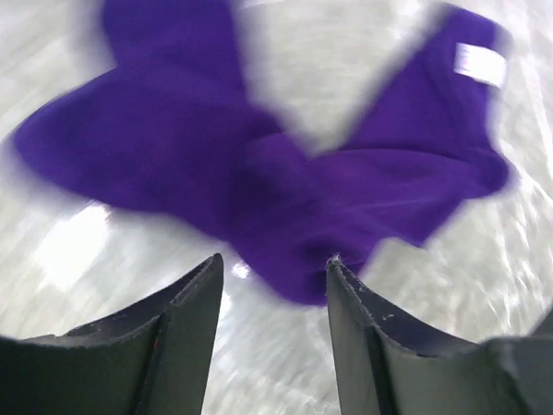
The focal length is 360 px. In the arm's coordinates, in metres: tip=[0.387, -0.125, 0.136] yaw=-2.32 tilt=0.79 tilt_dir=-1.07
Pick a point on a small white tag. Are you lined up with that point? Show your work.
Small white tag: pixel (481, 64)
Where the gripper would land if it went straight down: (232, 225)
Error right in the image: about 0.214 m
Error up in the image: about 0.132 m
Image right, in the arm's axes = (cos(yaw), sin(yaw)) = (cos(-2.32), sin(-2.32)) = (-0.681, -0.732)
Image up, in the arm's axes = (-sin(yaw), cos(yaw)) = (0.732, -0.681)
Move = error right * image right + error up * image up = 0.214 * (-0.681, -0.732) + 0.132 * (0.732, -0.681) = (-0.049, -0.247) m
Target = tip + move = (0.387, -0.125) + (-0.049, -0.247) = (0.338, -0.372) m
Length of the move = sqrt((-0.049)^2 + (-0.247)^2) = 0.252 m
Lined up (within 0.02 m)? 0.252 >= 0.02, so no
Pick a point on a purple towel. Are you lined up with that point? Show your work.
Purple towel: pixel (165, 134)
Where the gripper would land if it went straight down: (232, 225)
Error right in the image: about -0.043 m
Error up in the image: about 0.062 m
Image right, in the arm's axes = (cos(yaw), sin(yaw)) = (cos(-2.32), sin(-2.32)) = (-0.681, -0.732)
Image up, in the arm's axes = (-sin(yaw), cos(yaw)) = (0.732, -0.681)
Move = error right * image right + error up * image up = -0.043 * (-0.681, -0.732) + 0.062 * (0.732, -0.681) = (0.075, -0.011) m
Target = tip + move = (0.387, -0.125) + (0.075, -0.011) = (0.462, -0.136) m
Length of the move = sqrt(0.075^2 + (-0.011)^2) = 0.076 m
Lined up (within 0.02 m)? 0.076 >= 0.02, so no
